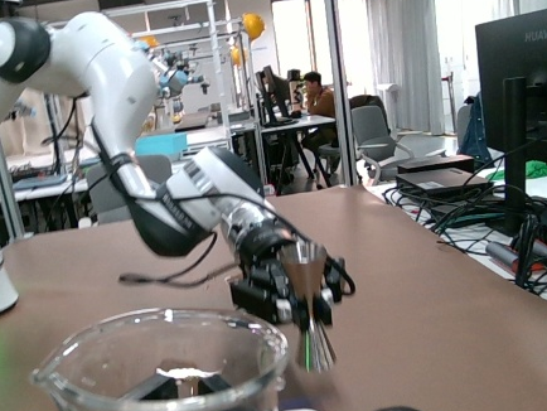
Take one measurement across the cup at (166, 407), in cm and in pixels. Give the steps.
Actual span ≈ 4.8 cm
Endpoints: (59, 407), (276, 407)
Apparent span = 276 − 59 = 217 px
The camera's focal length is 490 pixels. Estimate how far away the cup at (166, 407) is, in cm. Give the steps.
Distance from the camera = focal length × actual span / apparent span = 490 × 4.8 / 217 = 10.8 cm
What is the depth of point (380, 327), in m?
0.745
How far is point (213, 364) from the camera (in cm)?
15.4
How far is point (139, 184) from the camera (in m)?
0.648
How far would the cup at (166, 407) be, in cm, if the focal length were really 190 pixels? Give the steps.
Distance from the camera = focal length × actual span / apparent span = 190 × 4.8 / 217 = 4.2 cm
